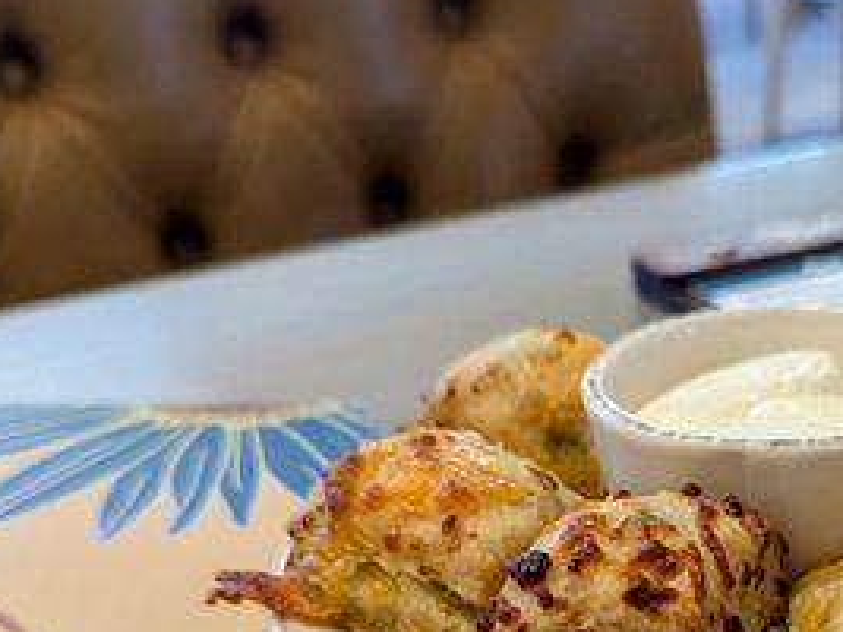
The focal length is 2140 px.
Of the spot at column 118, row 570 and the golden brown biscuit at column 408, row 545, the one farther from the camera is the spot at column 118, row 570.
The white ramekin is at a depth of 391 millimetres.
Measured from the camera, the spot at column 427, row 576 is 386 millimetres away.
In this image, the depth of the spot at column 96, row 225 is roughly 791 millimetres.
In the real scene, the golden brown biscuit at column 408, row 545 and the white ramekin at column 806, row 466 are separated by 74 millimetres, point to point.
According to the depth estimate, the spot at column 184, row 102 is 782 millimetres from the camera.
